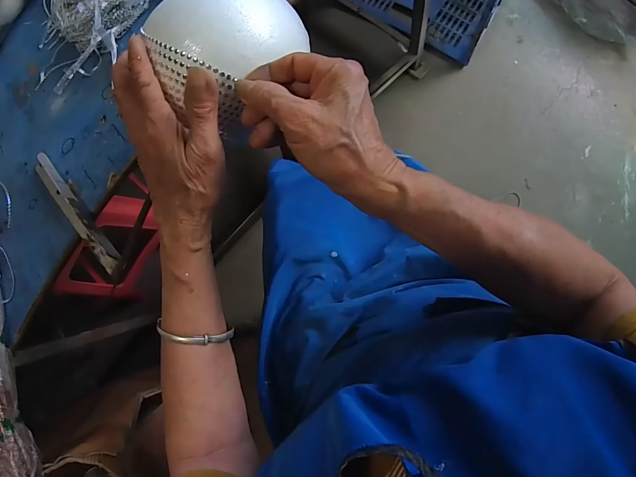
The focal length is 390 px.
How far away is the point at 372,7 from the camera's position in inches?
41.54

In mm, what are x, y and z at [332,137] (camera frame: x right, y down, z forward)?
(8, -56, 208)

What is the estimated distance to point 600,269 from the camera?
0.233m

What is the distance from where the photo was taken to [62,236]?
0.413 metres

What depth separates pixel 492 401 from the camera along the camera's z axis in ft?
0.582

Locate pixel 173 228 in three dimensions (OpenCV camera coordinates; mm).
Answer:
(-100, -8, 254)

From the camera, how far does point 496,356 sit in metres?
0.207

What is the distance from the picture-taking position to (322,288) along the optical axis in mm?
473

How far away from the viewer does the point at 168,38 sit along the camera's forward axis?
0.225 metres

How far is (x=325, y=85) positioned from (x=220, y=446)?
27.9 centimetres

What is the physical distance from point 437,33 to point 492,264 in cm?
105.0

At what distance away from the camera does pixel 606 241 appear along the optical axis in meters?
0.944

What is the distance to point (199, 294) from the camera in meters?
0.267

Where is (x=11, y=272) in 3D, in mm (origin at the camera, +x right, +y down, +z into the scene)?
(-449, 41, 428)

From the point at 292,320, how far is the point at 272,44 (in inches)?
12.55
